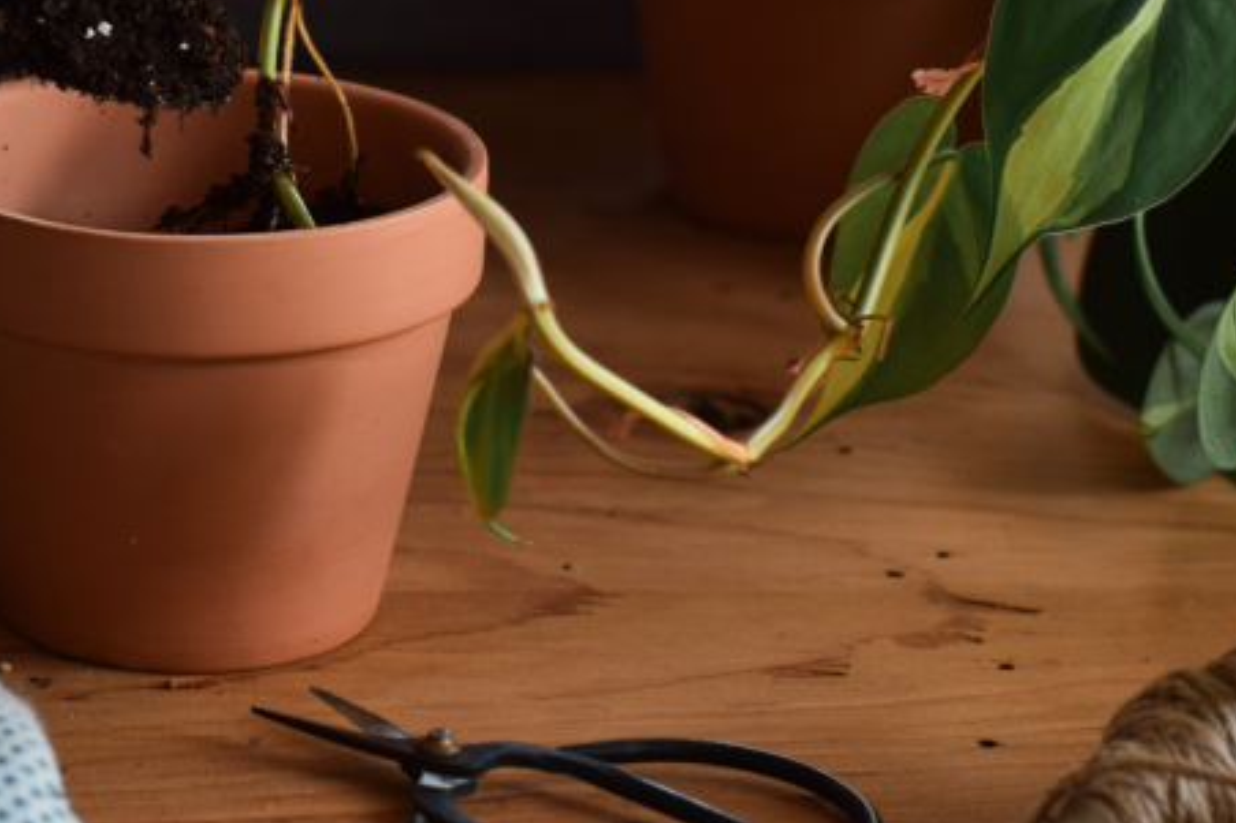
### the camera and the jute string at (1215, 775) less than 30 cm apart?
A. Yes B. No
B. No

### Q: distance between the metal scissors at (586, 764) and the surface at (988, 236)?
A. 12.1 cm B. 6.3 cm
A. 12.1 cm

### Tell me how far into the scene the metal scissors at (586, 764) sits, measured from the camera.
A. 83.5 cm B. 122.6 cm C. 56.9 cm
C. 56.9 cm

